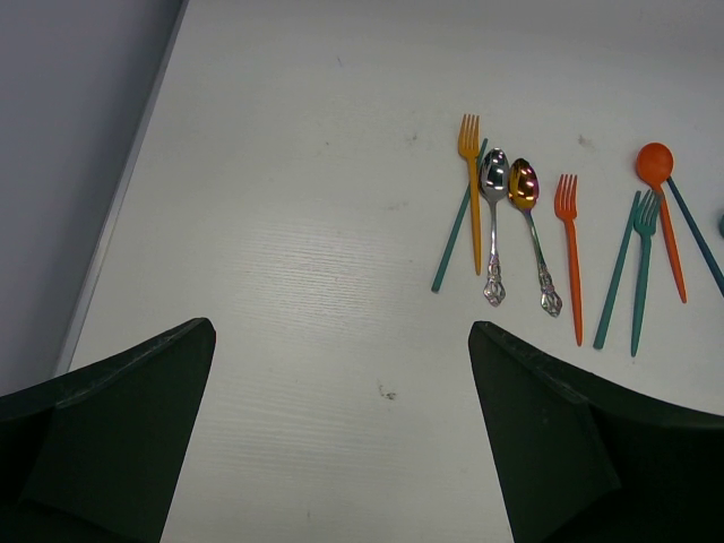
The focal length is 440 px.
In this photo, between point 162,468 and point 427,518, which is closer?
point 162,468

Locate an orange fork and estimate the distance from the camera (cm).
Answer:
[472,170], 46.3 cm

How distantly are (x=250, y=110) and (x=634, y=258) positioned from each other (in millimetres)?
431

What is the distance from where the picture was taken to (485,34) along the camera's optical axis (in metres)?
0.529

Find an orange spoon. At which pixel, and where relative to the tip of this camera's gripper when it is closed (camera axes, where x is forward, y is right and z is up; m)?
(654, 164), offset (0.315, 0.321, 0.139)

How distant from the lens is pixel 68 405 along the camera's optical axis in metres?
0.076

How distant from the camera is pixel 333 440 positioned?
378 mm

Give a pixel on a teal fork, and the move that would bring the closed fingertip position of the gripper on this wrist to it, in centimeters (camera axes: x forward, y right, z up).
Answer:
[643, 250], offset (29.5, 29.6, 4.6)

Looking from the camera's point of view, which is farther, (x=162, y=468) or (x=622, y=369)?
(x=622, y=369)

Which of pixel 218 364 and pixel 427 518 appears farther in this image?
pixel 218 364

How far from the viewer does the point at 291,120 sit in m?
0.478

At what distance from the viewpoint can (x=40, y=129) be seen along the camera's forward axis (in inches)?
14.41

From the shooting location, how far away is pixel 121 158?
1.586ft

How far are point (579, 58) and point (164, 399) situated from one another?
1.961ft

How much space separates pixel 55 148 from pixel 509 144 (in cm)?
44.5

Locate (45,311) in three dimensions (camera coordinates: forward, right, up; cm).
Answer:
(39.9, -28.5, -3.0)

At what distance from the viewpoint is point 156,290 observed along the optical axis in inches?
16.25

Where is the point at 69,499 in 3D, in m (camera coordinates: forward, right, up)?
(0.076, -0.050, -0.038)

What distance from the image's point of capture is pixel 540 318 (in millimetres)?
421

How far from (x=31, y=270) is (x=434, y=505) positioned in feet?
1.303
